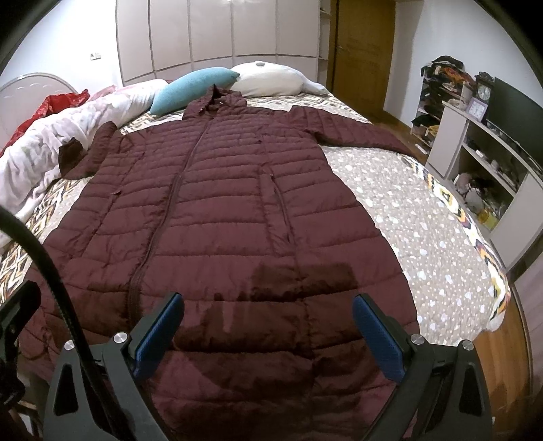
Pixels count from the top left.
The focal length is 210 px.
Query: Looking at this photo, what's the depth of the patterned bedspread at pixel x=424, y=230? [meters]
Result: Maybe 0.247 meters.
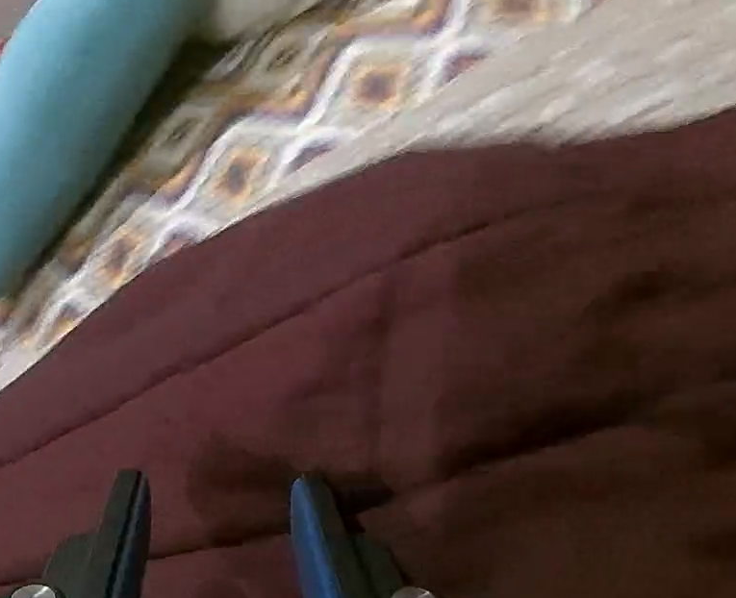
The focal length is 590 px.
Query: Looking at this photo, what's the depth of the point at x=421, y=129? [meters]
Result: Maybe 0.339 meters.
